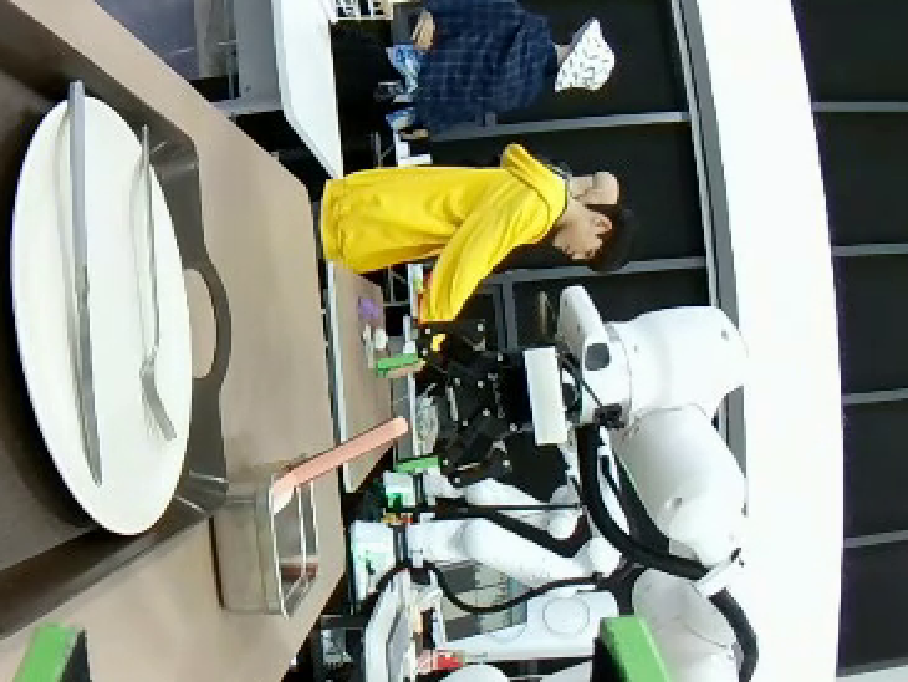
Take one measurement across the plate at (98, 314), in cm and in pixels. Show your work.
True span ≈ 25.6 cm
Edges: (74, 83), (124, 533)
Span in pixels = √((124 - 74)² + (533 - 83)²) = 453 px
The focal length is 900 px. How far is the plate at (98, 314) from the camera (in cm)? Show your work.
Distance = focal length × true span / span in pixels = 900 × 25.6 / 453 = 50.9 cm
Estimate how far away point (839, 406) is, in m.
4.179
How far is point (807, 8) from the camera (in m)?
4.105
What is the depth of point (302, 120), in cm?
148.7
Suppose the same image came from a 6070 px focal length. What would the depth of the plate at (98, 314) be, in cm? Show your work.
Distance = focal length × true span / span in pixels = 6070 × 25.6 / 453 = 343.0 cm
